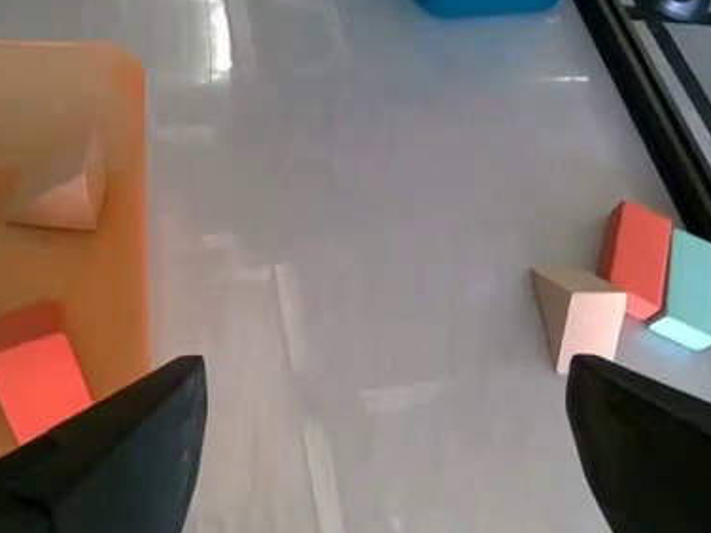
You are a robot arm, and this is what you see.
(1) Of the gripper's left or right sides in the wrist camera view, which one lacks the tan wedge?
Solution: Right
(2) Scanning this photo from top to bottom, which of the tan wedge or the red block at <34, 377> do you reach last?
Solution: The red block
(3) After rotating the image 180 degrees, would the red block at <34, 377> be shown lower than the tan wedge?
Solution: No
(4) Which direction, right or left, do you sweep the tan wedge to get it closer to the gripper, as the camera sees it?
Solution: Right
